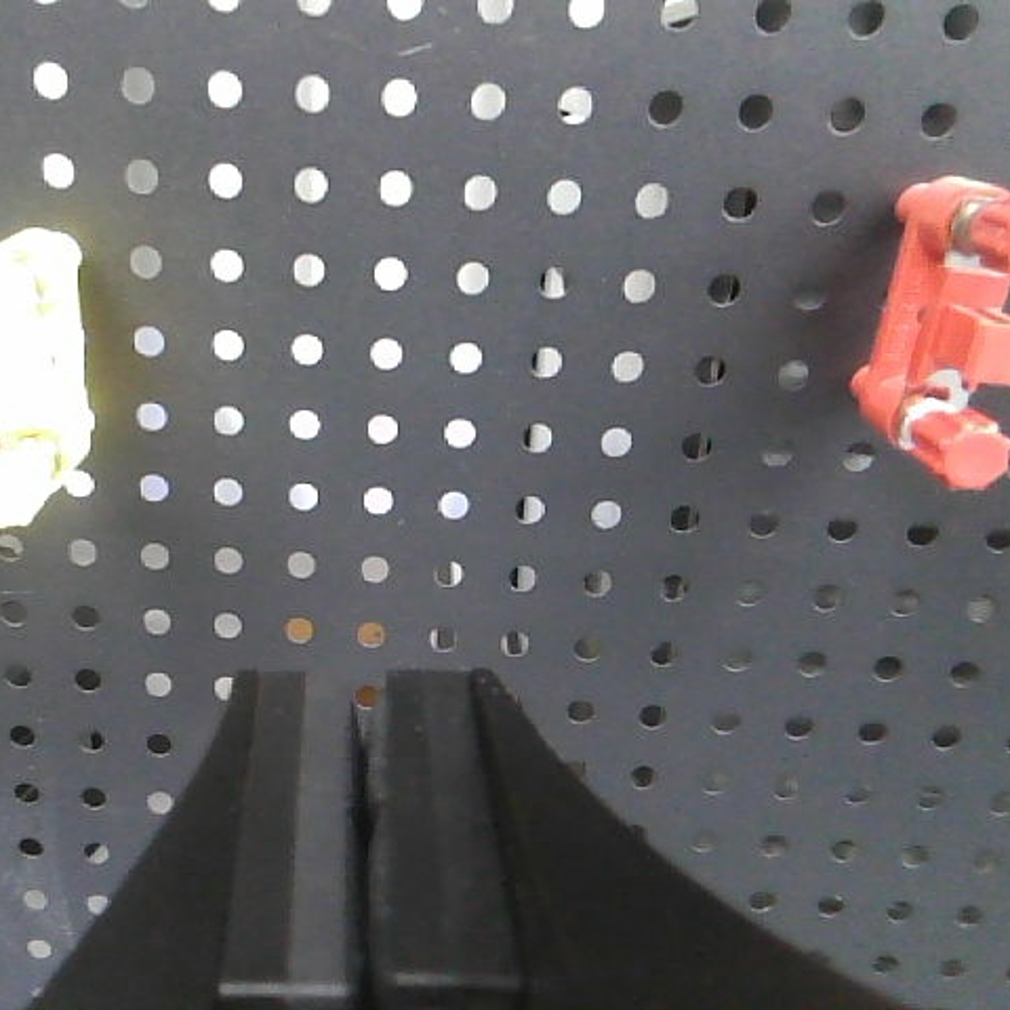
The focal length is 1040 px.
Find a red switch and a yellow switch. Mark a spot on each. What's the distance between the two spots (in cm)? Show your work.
Red switch: pixel (954, 325), depth ≈ 18.4 cm
Yellow switch: pixel (17, 379), depth ≈ 19.1 cm
Offset in the image plane ≈ 16.7 cm
Depth offset = 19.1 - 18.4 = 0.7 cm
Distance = √(offset in the image plane² + depth offset²) = √(16.7² + 0.7²) = 16.7 cm
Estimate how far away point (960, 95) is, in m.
0.191
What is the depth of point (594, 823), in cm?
8.1
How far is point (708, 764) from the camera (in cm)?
23.8
